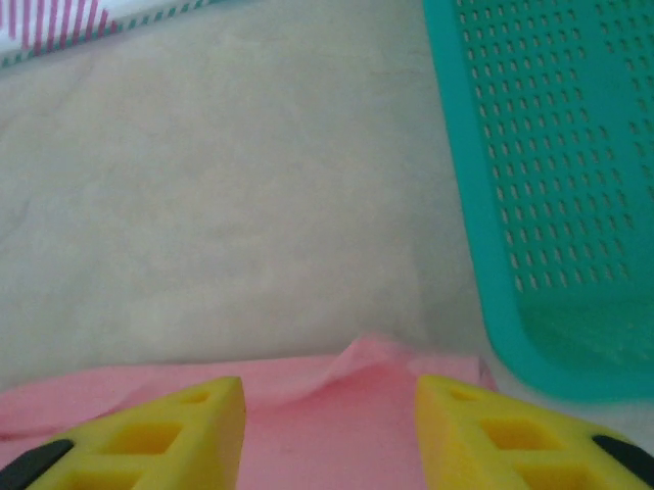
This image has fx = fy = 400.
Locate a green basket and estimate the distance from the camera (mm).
(542, 204), 264 mm
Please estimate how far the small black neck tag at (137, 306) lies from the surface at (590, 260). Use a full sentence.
This image doesn't seem to have a small black neck tag in it.
